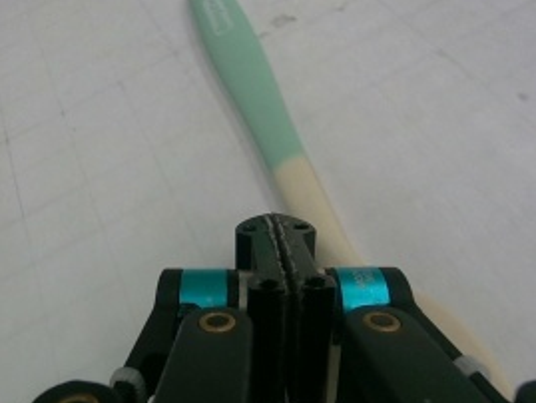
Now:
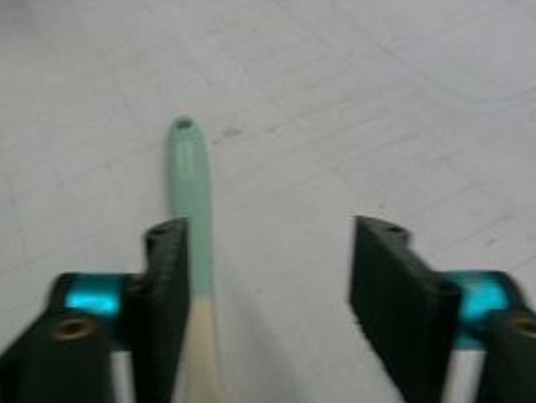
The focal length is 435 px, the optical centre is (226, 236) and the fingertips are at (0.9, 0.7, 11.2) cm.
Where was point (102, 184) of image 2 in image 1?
[114, 107]
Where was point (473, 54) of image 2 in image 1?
out of view
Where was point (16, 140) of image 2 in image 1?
[11, 66]
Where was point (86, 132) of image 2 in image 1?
[93, 45]
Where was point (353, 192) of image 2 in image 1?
[473, 81]
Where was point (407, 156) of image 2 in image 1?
out of view
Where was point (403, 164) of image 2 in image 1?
out of view
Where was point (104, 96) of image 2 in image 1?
out of view
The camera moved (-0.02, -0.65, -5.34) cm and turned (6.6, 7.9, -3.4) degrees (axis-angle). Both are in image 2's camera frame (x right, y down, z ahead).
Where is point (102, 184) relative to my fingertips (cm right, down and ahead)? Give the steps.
Match in image 1: (114, 107)
Lens distortion: small
Without the rotation = (114, 107) rotated by (-6.6, -7.9, 3.4) degrees = (58, 147)
Shift in x = 58 − 102 = -44 px
Pixels from centre = 58 − 226 = -168 px
Depth = (focal length × move right − pixels from centre × move ahead) / shift = (435 × (-0.02) − (-168) × (-5.34)) / (-44) = (-8.7 − 897.12) / (-44) = -905.82 / (-44) = 20.6 cm
Right of the camera = (x − centre x) × depth / focal length = (102 − 226) × 20.6 / 435 = -5.9 cm
Down from the camera = (y − centre y) × depth / focal length = (184 − 236) × 20.6 / 435 = -2.5 cm
From the fingertips = (right, down, depth) − fingertips = (-5.9, -2.5, 20.6) − (0.9, 0.7, 11.2) = (-6.8, -3.2, 9.4) cm
Is that point where the fingertips would close? no
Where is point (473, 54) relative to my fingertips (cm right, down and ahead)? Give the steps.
Match in image 1: out of view, so can't triangulate
Depth ≈ 24.1 cm
Right of the camera ≈ 13.8 cm
Down from the camera ≈ -10.2 cm
From the fingertips = (right, down, depth) − fingertips = (13.8, -10.2, 24.1) − (0.9, 0.7, 11.2) = (12.9, -10.9, 12.9) cm
Is that point where the fingertips would close? no
